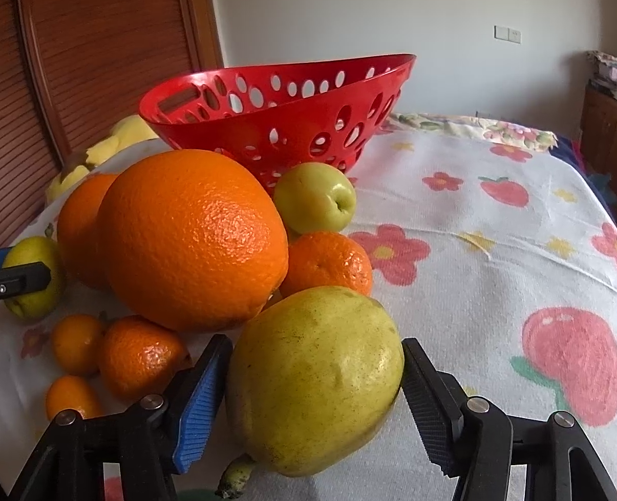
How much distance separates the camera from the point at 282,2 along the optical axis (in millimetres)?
1608

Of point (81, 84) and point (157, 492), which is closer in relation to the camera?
point (157, 492)

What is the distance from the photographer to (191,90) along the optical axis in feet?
1.034

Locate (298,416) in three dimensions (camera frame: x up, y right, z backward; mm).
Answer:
(-45, -3, -78)

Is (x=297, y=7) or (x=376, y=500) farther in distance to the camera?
(x=297, y=7)

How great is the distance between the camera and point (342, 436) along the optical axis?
0.262 feet

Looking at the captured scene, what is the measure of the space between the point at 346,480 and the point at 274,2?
7.635ft

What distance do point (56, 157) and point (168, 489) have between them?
99.0 centimetres

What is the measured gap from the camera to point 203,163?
11.5 centimetres

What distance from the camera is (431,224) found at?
8.27 inches

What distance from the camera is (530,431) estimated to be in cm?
5.9

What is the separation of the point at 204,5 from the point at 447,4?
155.6 centimetres

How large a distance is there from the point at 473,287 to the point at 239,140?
167 millimetres

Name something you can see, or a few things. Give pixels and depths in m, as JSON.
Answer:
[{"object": "green apple", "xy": [315, 198], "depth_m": 0.184}]

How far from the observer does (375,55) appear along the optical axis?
168.6 cm

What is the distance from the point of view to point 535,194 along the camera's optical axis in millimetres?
230

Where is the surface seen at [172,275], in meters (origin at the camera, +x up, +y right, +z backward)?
(-0.009, -0.047, -0.102)

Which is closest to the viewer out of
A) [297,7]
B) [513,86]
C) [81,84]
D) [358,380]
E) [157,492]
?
[157,492]
